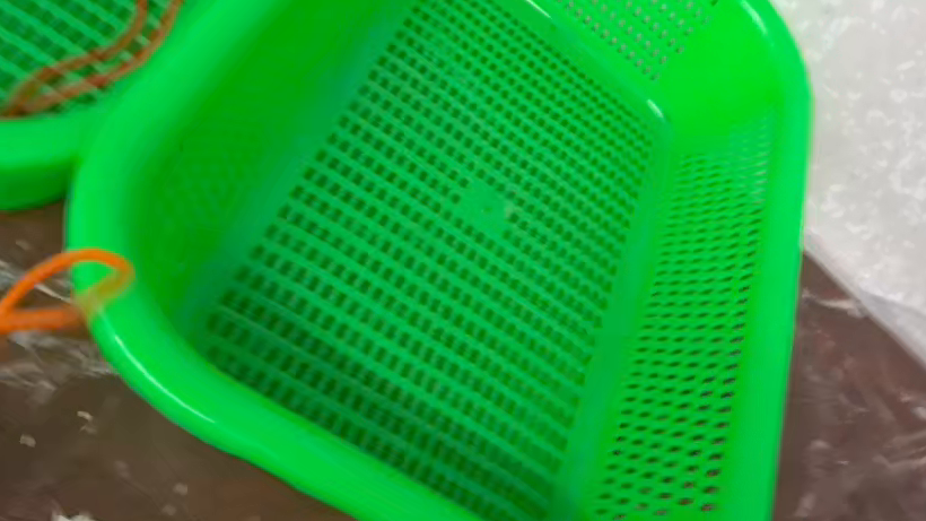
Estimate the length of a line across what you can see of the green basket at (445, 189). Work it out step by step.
True size: about 26.7 cm
Opposite edges: (203, 23), (790, 338)
Size in pixels = sqrt((790 - 203)^2 + (338 - 23)^2) = 666 px
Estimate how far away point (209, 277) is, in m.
0.31
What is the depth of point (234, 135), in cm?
28.4
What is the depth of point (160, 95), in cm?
23.4
